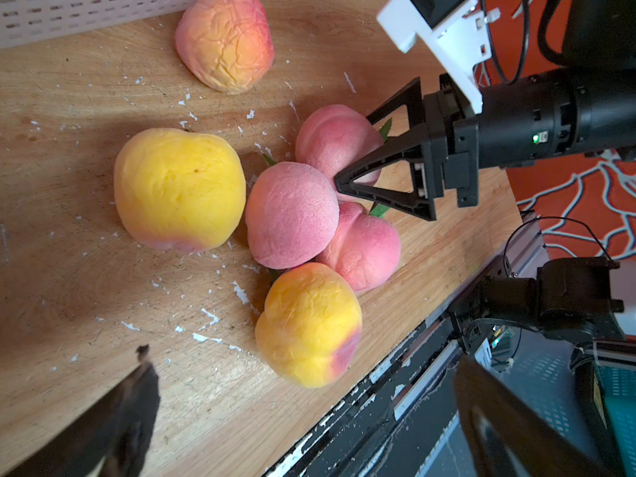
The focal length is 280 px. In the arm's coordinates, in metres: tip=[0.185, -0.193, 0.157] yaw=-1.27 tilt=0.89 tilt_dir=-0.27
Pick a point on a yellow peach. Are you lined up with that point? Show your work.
Yellow peach: at (179, 188)
Spot straight below the gripper: (191, 330)
Gap right in the picture ≈ -0.029 m
Gap up in the picture ≈ 0.077 m
Picture right, in the arm's axes = (cos(yaw), sin(yaw)) = (cos(-1.27), sin(-1.27)) = (0.296, -0.955)
Picture up, in the arm's axes = (-sin(yaw), cos(yaw)) = (0.955, 0.296)
Move = gap right × picture right + gap up × picture up = -0.029 × (0.296, -0.955) + 0.077 × (0.955, 0.296) = (0.065, 0.050) m
Target = tip + move = (0.185, -0.193) + (0.065, 0.050) = (0.250, -0.143) m
Distance to move = √(0.065² + 0.050²) = 0.082 m
Lined up (within 0.02 m)? 0.082 ≥ 0.02, so no
